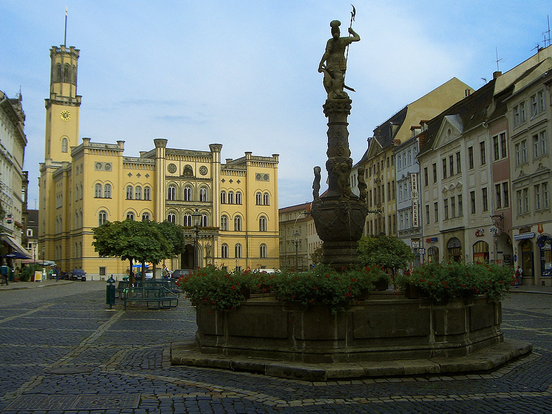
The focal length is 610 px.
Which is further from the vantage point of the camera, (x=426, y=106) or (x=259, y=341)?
(x=426, y=106)

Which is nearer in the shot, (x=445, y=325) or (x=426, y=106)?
(x=445, y=325)

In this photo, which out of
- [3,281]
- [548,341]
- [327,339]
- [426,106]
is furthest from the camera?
[426,106]

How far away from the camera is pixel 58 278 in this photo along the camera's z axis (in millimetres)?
73188

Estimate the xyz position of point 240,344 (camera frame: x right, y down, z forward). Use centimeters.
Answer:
(-57, 219, 973)

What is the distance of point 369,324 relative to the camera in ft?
29.9

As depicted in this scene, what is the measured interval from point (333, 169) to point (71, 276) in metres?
67.7

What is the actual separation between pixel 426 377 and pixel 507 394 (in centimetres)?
127

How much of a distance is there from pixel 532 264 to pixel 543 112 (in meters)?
9.37

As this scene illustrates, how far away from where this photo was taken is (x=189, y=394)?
7.73 meters

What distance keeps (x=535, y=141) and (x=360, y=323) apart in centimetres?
3252

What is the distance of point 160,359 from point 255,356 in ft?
6.79

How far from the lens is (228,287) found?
9.62 m

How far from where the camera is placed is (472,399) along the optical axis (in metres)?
7.46

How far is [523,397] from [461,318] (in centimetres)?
218

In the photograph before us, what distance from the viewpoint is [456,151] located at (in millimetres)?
48125

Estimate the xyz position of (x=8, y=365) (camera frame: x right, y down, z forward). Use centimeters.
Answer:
(-437, 259, 995)

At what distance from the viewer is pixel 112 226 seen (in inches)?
1235

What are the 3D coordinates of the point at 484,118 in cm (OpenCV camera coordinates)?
(1492, -634, 4362)

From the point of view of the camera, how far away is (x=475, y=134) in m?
44.9

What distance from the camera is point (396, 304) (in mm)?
9266

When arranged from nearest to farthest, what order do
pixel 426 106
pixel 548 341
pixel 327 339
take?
pixel 327 339
pixel 548 341
pixel 426 106

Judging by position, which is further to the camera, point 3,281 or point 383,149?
point 383,149
